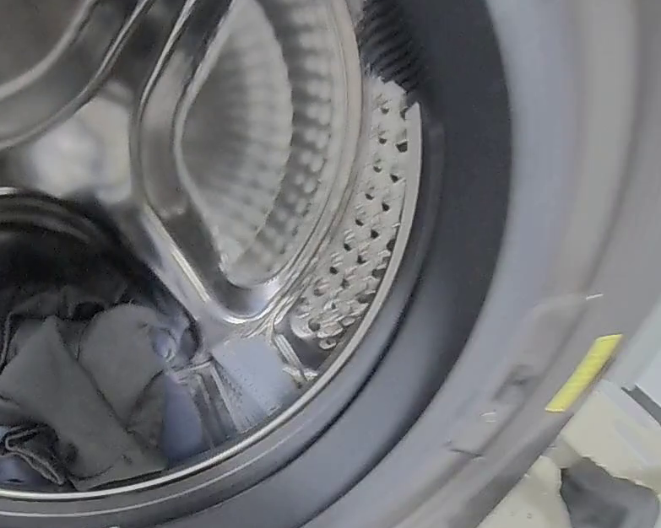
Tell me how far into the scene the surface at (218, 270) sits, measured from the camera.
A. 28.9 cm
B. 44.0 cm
B

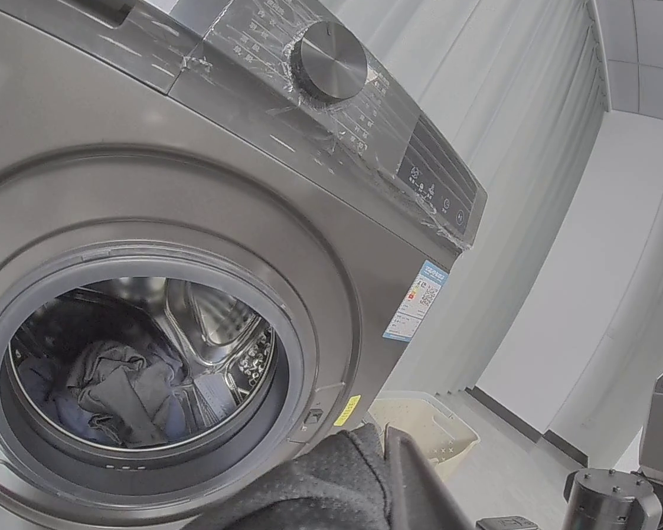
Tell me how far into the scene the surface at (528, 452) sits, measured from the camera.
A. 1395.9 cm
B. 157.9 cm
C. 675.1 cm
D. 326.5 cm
B

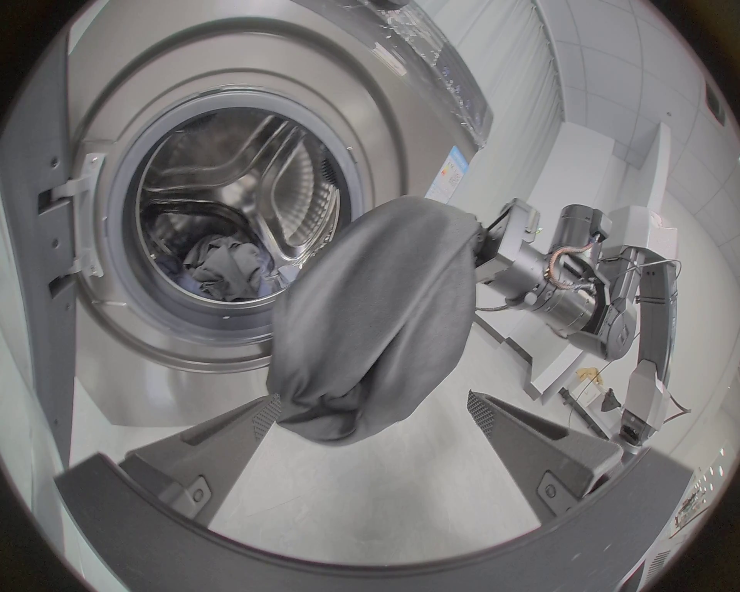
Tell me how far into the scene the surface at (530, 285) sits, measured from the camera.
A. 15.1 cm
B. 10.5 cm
A

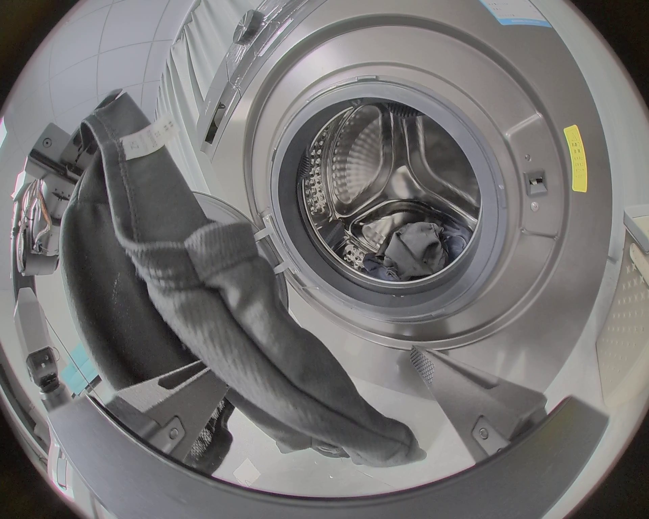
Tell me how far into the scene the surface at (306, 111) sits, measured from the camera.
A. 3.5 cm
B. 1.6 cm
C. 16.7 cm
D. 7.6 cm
C

